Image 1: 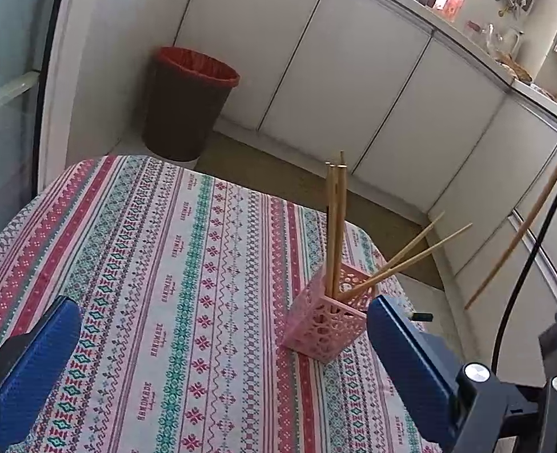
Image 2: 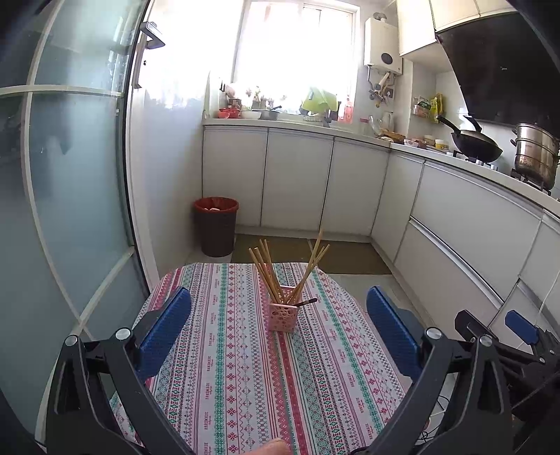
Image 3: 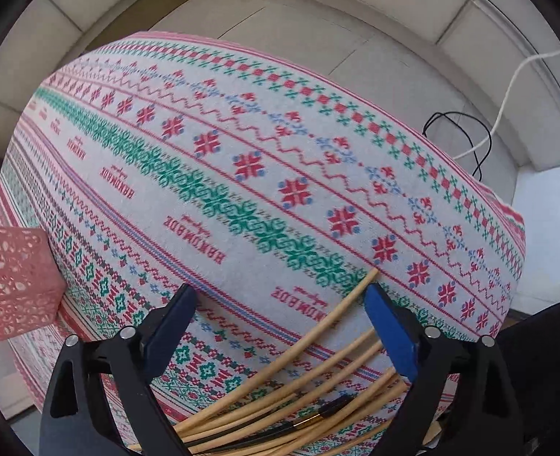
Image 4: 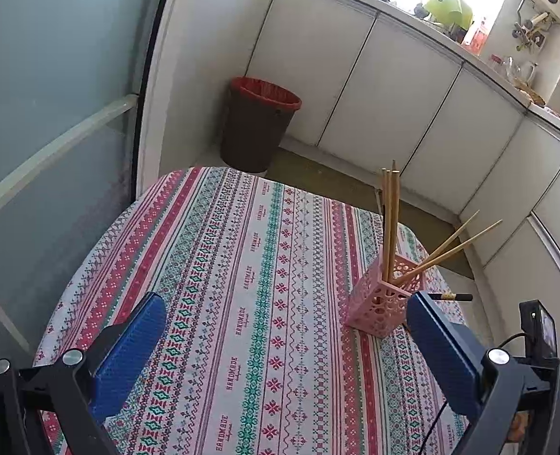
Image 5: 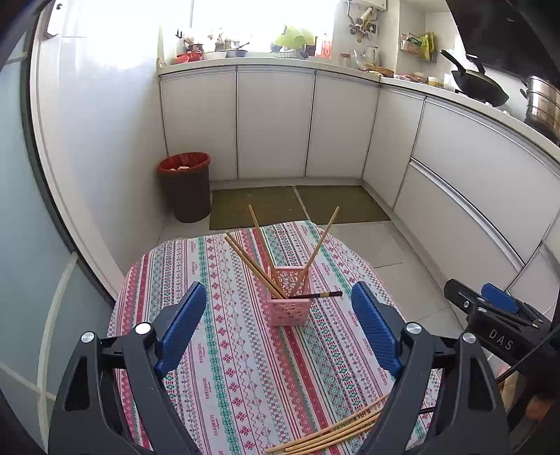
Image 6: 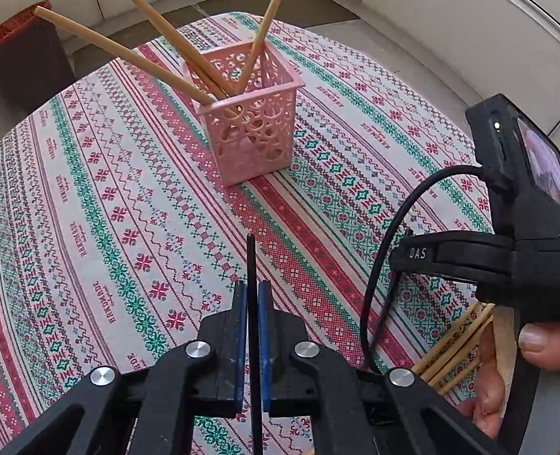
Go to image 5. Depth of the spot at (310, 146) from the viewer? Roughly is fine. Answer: 1161 mm
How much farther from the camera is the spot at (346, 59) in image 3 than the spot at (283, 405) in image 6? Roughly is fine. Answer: 287 mm
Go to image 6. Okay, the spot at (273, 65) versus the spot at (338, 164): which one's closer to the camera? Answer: the spot at (273, 65)
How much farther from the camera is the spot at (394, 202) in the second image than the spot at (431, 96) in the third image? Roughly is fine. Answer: 853 mm
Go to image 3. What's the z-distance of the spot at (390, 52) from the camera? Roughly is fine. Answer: 341 mm
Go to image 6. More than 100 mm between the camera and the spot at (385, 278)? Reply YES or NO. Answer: YES
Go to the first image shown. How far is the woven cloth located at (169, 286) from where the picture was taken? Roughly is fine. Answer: 394 mm
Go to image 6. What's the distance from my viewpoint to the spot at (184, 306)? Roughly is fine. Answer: 225 mm
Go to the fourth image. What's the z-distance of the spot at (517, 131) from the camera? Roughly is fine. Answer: 961 mm
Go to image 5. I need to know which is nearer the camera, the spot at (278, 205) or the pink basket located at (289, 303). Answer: the pink basket located at (289, 303)
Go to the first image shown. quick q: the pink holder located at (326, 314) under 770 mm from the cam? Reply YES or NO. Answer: YES
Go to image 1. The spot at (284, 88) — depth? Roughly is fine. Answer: 1153 mm
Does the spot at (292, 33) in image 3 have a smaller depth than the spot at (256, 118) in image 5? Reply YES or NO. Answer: YES
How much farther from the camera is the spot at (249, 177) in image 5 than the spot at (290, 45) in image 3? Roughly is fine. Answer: 872 mm
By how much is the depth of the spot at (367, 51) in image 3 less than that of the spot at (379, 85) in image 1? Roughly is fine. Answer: 778 mm
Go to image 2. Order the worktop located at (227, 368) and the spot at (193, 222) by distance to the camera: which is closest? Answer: the worktop located at (227, 368)
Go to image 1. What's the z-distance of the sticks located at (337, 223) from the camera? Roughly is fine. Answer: 341 mm
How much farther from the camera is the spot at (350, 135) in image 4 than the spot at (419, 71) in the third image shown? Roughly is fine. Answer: 850 mm
